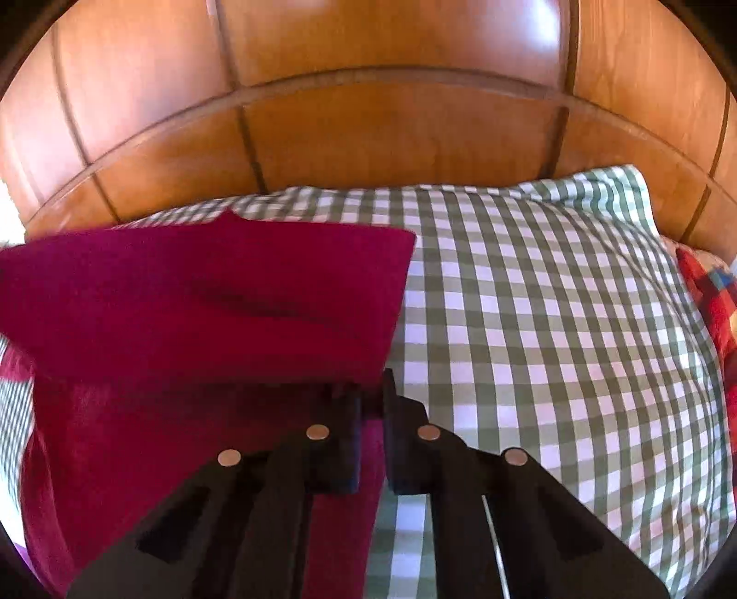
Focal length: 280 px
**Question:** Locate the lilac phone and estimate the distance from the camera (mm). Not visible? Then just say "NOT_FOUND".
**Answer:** NOT_FOUND

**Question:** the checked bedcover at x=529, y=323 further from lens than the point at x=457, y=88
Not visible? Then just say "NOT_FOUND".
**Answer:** No

